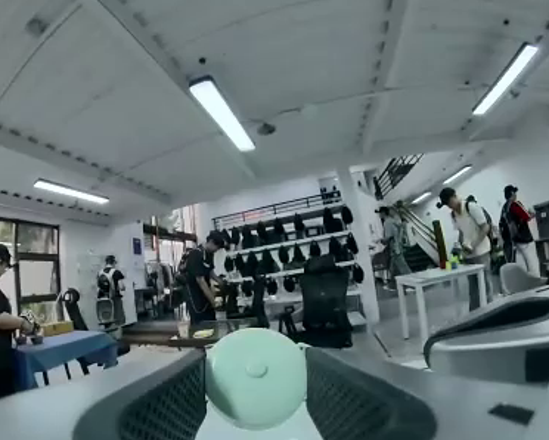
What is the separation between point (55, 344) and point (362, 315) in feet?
12.211

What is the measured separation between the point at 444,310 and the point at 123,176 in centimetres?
550.9

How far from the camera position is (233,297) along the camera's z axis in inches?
125.05

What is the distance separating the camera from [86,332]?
1386mm

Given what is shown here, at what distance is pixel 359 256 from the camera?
326.0cm

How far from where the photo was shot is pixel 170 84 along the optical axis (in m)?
1.579

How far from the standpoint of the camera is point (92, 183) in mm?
2883

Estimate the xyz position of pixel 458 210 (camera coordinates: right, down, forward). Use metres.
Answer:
(1.969, -0.140, 2.069)

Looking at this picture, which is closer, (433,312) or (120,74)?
(120,74)

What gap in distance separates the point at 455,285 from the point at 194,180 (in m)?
4.370

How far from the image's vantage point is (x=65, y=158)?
2.156m

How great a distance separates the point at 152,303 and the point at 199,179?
3.371 metres

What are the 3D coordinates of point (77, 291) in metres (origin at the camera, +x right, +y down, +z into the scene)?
(-2.106, 0.733, 1.793)

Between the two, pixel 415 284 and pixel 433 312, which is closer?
pixel 415 284

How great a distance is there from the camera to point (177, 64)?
1.634 meters

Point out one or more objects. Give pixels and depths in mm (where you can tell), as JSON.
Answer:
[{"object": "tape measure", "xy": [257, 378]}, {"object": "blue table", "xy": [56, 350], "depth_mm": 962}]

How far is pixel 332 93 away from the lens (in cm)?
243.7
